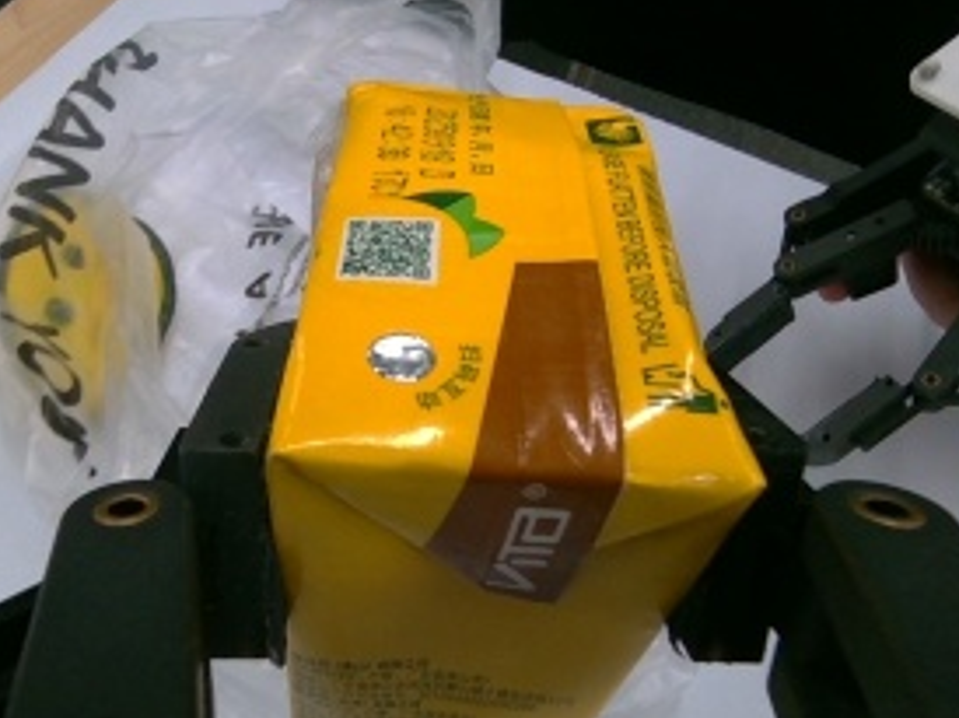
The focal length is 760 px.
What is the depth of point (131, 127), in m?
0.33
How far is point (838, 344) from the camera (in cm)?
38.4
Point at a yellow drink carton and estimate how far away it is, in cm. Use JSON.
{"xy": [519, 481], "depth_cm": 6.8}
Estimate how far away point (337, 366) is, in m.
0.07
